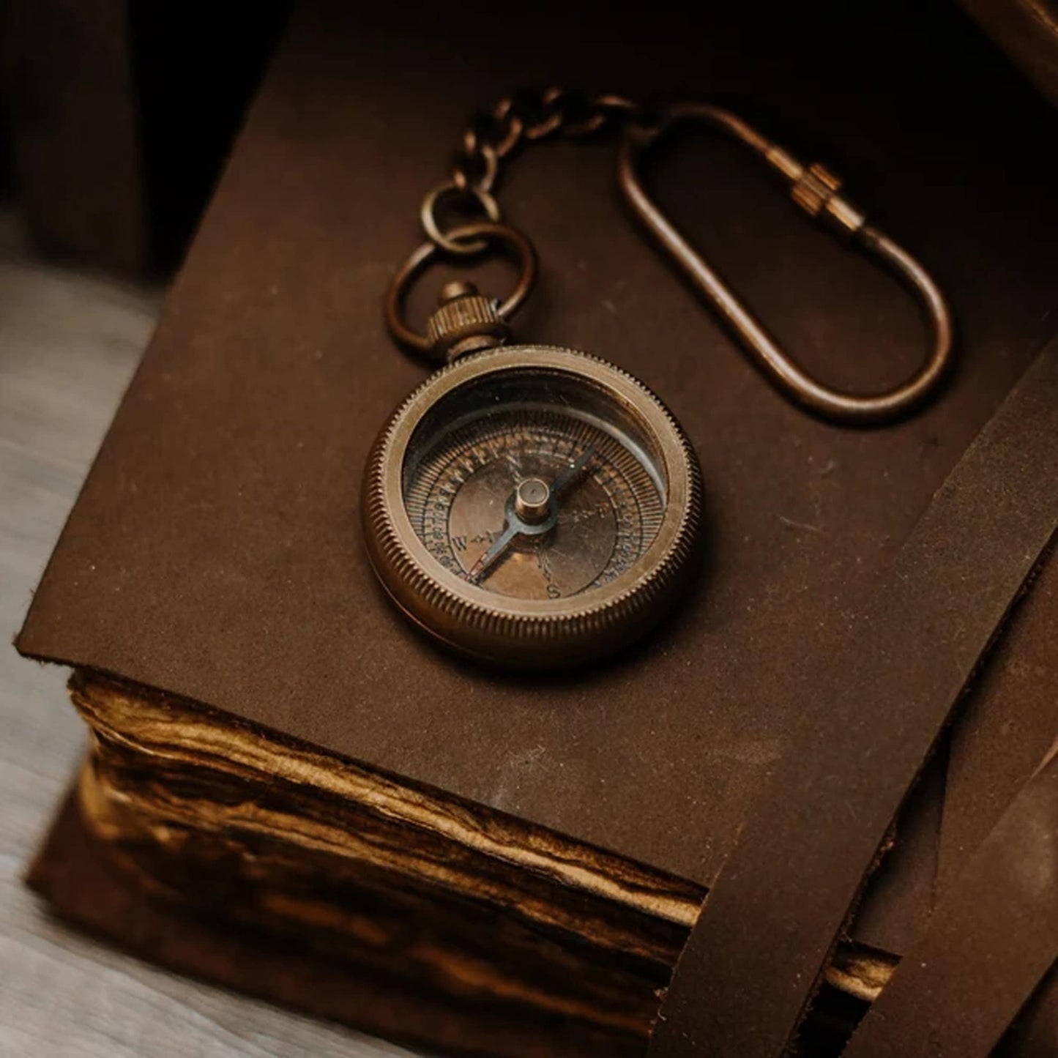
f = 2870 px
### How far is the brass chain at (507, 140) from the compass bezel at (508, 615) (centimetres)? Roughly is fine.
6 centimetres

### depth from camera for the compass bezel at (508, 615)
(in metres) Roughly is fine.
0.26 metres

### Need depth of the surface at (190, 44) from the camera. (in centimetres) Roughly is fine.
32 centimetres

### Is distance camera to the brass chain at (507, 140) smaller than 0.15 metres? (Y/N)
N

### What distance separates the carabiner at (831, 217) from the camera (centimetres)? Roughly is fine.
29 centimetres

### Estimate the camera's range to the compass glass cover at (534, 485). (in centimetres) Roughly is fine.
27 centimetres

